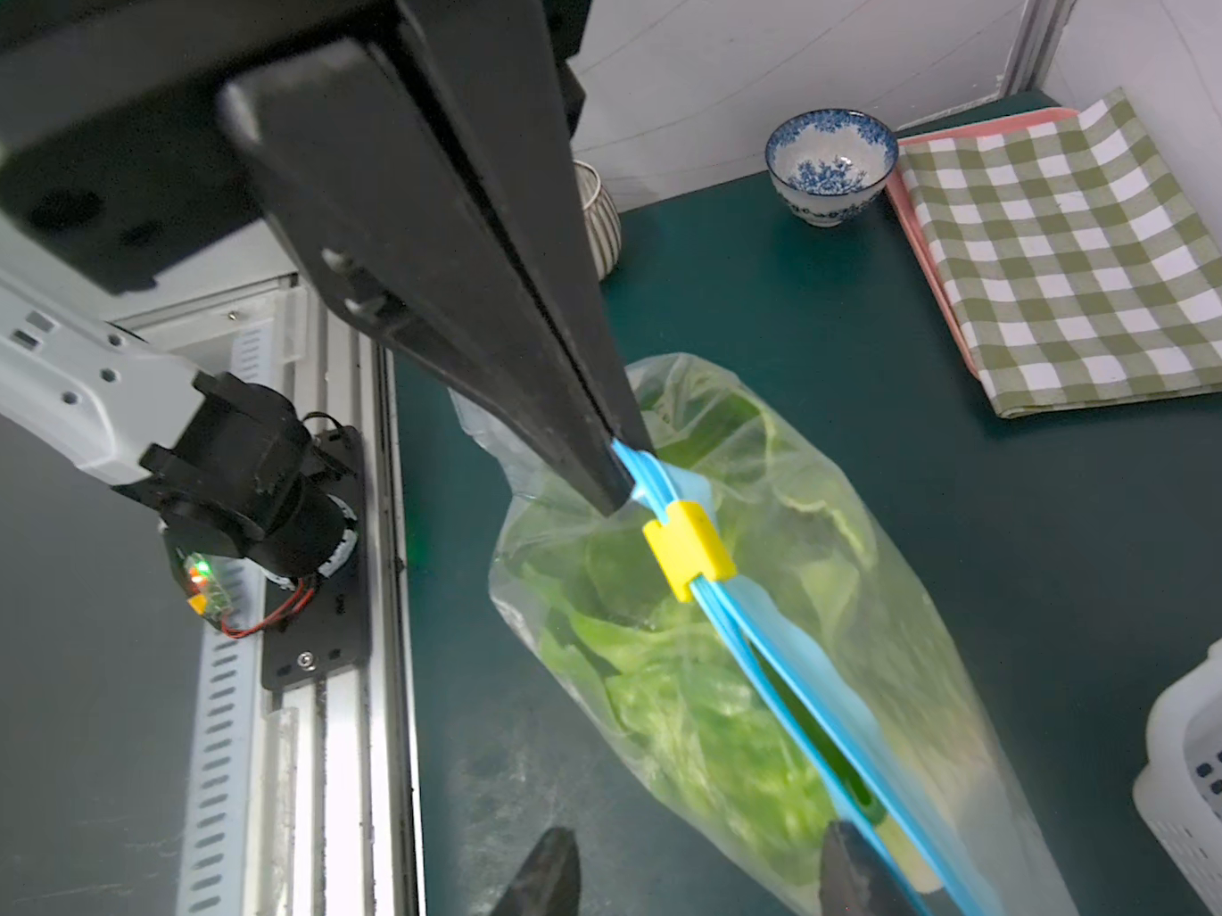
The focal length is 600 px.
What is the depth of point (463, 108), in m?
0.085
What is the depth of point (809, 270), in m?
0.579
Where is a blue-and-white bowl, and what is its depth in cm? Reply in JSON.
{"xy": [830, 164], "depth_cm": 59.2}
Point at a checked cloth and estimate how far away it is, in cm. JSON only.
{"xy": [1081, 267], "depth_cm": 54.2}
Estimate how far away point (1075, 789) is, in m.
0.361
